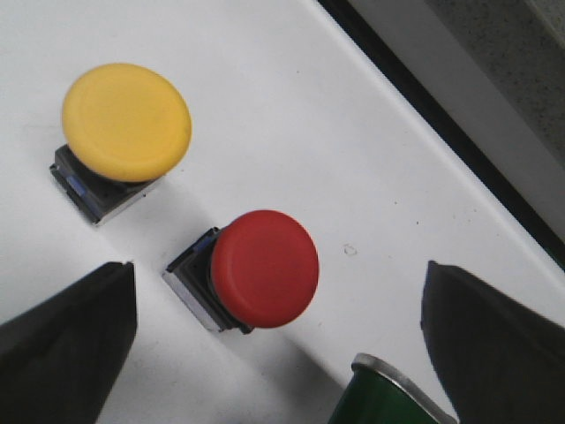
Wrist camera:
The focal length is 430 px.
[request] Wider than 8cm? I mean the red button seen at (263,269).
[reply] no
